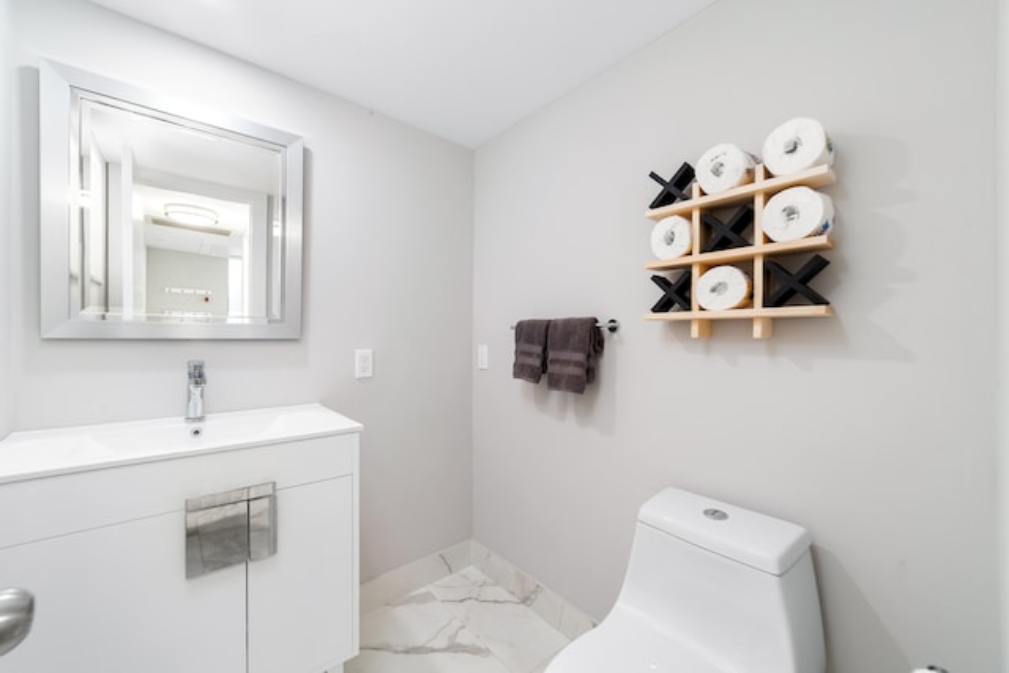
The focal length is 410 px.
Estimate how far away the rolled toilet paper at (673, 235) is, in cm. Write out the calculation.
Edge pixels: (670, 216), (670, 260)
True size ≈ 13.5 cm
Apparent size = 260 − 216 = 44 px
Distance from the camera = focal length × true size / apparent size = 410 × 13.5 / 44 = 125.8 cm
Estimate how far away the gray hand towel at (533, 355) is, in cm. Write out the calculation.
Edge pixels: (532, 319), (527, 382)
True size ≈ 26.5 cm
Apparent size = √((532 − 527)² + (382 − 319)²) = 63 px
Distance from the camera = focal length × true size / apparent size = 410 × 26.5 / 63 = 172.5 cm
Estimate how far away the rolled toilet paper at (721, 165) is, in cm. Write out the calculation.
Edge pixels: (694, 166), (755, 166)
True size ≈ 17.1 cm
Apparent size = 755 − 694 = 61 px
Distance from the camera = focal length × true size / apparent size = 410 × 17.1 / 61 = 114.9 cm
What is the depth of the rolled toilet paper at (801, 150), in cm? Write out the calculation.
Edge pixels: (761, 156), (828, 136)
True size ≈ 17.2 cm
Apparent size = √((828 − 761)² + (156 − 136)²) = 70 px
Distance from the camera = focal length × true size / apparent size = 410 × 17.2 / 70 = 100.7 cm
